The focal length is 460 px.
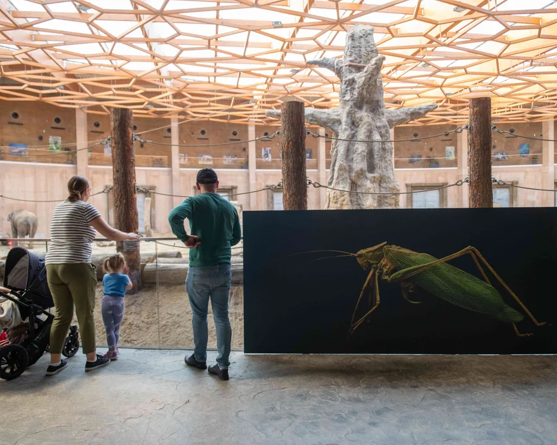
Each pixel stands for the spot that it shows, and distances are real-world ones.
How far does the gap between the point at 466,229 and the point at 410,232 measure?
484 millimetres

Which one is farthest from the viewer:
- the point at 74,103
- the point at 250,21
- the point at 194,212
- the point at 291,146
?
the point at 74,103

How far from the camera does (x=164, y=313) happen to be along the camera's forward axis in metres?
8.02

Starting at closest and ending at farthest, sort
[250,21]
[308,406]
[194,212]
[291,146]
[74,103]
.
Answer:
[308,406] < [194,212] < [291,146] < [250,21] < [74,103]

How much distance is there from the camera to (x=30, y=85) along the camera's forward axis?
22.0 meters

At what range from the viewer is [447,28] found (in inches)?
570

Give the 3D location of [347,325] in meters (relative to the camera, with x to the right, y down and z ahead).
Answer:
(0.59, 0.89, 3.94)

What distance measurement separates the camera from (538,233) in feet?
13.0

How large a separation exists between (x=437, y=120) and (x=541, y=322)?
27.0 metres

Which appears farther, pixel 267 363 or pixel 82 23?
pixel 82 23

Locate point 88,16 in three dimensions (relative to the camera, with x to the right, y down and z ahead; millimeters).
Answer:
(-5701, -6183, 13688)

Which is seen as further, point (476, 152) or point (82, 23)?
point (82, 23)

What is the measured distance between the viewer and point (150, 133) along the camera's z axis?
26.8 meters

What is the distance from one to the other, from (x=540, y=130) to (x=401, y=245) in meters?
30.8

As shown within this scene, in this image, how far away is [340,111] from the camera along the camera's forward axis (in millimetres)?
9172

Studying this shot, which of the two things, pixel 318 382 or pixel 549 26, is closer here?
pixel 318 382

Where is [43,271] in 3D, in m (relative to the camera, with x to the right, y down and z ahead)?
(-2.00, 0.42, 3.90)

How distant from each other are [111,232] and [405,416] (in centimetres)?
248

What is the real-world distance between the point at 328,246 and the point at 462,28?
13.9m

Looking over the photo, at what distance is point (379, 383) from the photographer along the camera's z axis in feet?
11.1

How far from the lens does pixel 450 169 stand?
28.1 metres

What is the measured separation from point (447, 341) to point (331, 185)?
552 cm

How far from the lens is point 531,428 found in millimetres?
2656
